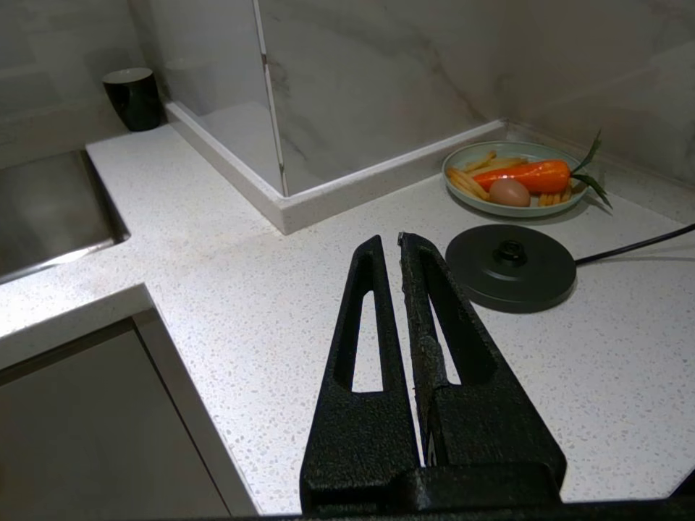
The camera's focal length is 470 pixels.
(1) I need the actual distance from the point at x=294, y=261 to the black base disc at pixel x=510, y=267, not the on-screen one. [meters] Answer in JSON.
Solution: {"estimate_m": 0.242}
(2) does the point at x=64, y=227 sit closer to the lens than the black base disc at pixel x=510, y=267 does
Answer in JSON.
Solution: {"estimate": false}
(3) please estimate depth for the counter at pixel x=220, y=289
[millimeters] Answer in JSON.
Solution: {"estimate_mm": 518}
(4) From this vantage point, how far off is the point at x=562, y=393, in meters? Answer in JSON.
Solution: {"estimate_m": 0.385}
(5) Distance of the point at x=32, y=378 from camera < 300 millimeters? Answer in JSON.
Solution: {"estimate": false}
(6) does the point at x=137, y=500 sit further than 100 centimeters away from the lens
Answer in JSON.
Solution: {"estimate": false}
